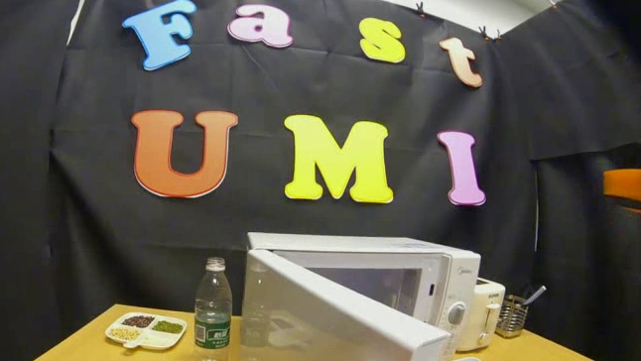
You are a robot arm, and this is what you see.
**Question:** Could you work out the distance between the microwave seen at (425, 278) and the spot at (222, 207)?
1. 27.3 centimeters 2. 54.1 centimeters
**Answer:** 2

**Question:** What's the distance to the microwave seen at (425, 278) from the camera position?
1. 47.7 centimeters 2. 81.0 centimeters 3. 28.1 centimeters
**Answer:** 1

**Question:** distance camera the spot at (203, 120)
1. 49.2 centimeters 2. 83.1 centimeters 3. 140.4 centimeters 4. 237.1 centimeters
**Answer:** 2

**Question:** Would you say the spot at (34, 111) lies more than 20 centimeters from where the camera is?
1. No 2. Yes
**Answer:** 2

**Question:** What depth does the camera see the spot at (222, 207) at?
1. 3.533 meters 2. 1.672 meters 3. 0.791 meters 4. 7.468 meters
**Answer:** 3

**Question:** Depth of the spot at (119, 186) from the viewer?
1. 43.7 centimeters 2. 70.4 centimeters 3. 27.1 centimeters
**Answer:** 2

